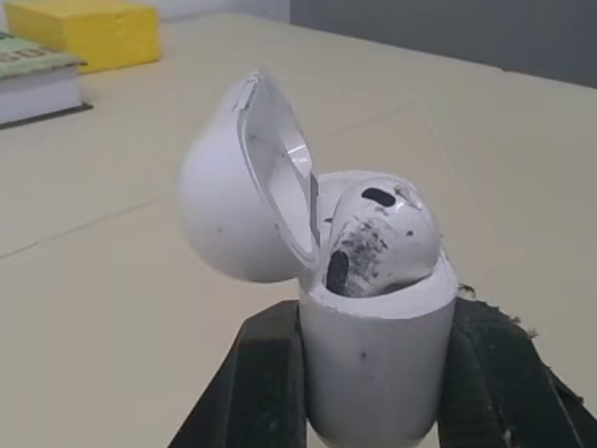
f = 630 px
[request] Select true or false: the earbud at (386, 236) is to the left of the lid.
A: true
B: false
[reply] B
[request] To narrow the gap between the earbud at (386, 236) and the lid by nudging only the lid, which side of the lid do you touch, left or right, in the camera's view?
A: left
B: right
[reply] A
